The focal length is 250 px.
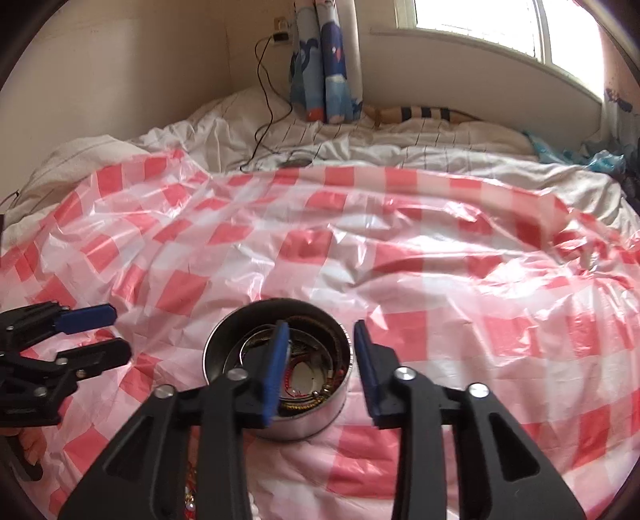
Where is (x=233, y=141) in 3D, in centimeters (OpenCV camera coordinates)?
(-25.3, -36.9, 61.3)

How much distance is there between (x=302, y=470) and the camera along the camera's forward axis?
0.118 meters

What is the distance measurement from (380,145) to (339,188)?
11.33 inches

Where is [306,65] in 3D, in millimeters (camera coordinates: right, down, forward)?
(-45, -633, 571)

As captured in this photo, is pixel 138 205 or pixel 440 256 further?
pixel 138 205

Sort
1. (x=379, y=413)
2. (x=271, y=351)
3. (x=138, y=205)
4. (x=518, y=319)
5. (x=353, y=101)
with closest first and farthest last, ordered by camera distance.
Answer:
(x=379, y=413)
(x=271, y=351)
(x=518, y=319)
(x=138, y=205)
(x=353, y=101)

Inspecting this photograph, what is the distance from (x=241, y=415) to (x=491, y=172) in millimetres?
608

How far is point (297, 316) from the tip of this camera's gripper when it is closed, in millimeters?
63

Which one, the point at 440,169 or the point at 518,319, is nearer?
the point at 518,319

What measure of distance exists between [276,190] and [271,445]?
1.324 feet

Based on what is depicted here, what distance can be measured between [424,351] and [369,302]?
3.02 inches

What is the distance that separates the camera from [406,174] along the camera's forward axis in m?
0.386

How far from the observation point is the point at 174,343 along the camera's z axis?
0.205 metres

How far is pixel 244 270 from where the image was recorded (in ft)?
0.855

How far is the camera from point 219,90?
800 millimetres

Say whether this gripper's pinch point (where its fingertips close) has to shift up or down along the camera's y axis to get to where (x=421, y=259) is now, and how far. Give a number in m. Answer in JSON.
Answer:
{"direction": "up", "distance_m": 0.047}

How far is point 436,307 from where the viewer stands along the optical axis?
0.205 m

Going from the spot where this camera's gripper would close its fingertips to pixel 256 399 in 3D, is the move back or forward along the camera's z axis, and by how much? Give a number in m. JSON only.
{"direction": "back", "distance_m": 0.059}

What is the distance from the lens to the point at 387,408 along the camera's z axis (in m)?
0.063

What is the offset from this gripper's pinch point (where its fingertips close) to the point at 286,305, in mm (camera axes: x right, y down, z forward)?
(-28, -8, 58)

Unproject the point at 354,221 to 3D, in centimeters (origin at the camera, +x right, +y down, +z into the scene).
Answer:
(4.5, -6.3, 32.4)

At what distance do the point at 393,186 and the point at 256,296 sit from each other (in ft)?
0.963

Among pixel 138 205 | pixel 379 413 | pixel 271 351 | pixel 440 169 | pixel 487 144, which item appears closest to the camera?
pixel 379 413

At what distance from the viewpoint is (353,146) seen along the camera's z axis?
0.605m

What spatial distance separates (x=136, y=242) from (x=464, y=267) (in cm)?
46.8

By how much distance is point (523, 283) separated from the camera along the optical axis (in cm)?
22.0

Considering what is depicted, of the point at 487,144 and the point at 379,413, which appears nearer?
the point at 379,413
